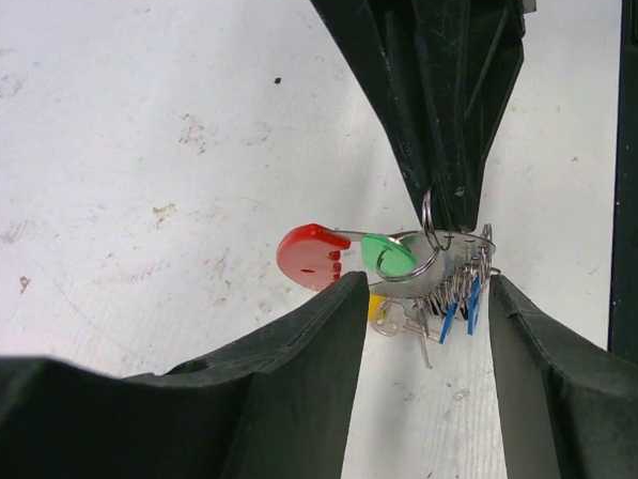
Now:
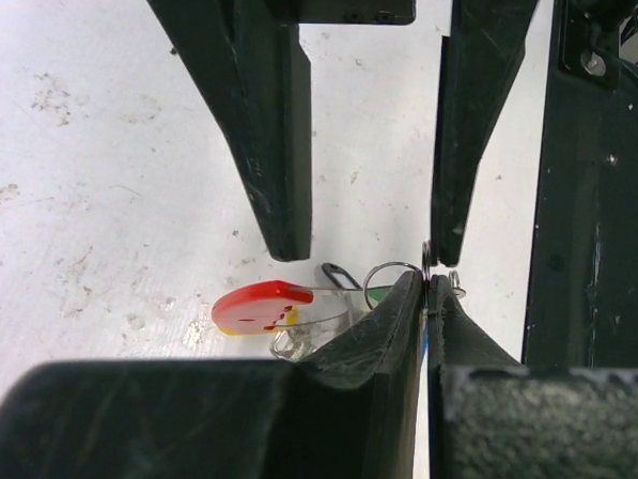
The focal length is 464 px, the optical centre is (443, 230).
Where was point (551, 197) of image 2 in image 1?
[632, 173]
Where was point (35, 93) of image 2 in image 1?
[181, 130]
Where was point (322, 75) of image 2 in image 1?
hidden
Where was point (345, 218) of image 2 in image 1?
hidden
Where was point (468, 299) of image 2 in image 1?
[550, 278]
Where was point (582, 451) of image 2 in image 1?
on the gripper
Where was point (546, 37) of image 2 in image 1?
[616, 13]
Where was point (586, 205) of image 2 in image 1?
out of view
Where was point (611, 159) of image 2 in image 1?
out of view
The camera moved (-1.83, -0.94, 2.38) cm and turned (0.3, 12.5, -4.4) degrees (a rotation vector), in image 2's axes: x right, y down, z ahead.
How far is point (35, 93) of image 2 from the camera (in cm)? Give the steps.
Match in image 1: (181, 130)
Lens distortion: small
Without the rotation = (181, 130) rotated by (-0.3, -12.5, 4.4) degrees = (37, 89)
Parallax in y = 89 − 93 = -4 px, too small to triangulate
Depth by eye ≈ 28.6 cm
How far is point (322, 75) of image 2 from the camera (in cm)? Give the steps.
Match in image 1: hidden, so can't triangulate
Depth by eye ≈ 36.4 cm
